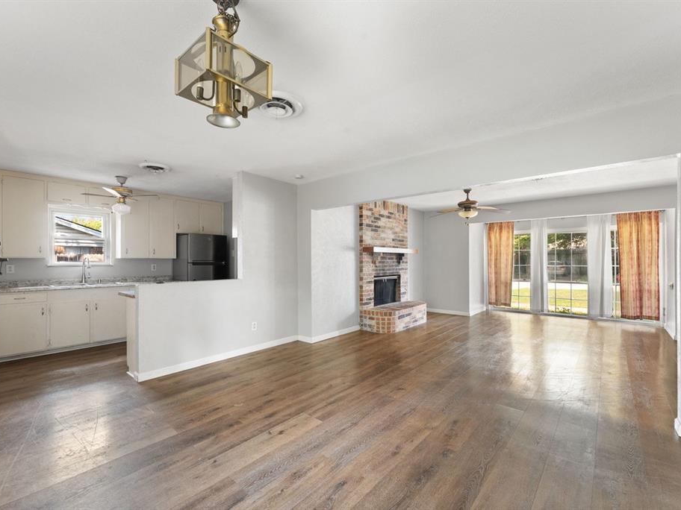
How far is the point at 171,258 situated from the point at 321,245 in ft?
9.17

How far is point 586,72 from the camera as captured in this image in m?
2.10

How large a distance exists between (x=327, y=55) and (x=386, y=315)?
4424 millimetres

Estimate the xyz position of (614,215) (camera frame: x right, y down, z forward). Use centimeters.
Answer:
(534, -77, 650)

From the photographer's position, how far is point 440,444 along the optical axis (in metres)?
2.24

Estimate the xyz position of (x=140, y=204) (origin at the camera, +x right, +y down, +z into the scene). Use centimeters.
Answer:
(-333, -84, 540)

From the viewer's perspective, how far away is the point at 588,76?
2.14 metres

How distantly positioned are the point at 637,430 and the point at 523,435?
2.79ft

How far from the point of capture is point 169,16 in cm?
158

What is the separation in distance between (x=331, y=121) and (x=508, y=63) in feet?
4.50

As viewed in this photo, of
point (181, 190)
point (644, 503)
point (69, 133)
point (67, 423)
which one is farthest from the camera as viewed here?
point (181, 190)

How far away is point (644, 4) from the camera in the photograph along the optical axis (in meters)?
1.55

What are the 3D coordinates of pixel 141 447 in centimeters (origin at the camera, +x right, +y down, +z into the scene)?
(-134, 130, 218)

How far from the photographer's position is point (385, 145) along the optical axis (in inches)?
132

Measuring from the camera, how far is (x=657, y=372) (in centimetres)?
363

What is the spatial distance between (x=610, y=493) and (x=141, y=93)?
377cm

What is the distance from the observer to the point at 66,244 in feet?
16.1

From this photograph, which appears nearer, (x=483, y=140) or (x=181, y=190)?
(x=483, y=140)

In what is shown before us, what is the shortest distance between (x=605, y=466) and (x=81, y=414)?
3789mm

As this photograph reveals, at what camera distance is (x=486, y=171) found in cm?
318

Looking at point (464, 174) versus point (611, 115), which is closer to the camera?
point (611, 115)

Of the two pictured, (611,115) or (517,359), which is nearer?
(611,115)

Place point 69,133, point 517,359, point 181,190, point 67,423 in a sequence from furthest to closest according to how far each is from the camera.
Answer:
point 181,190
point 517,359
point 69,133
point 67,423
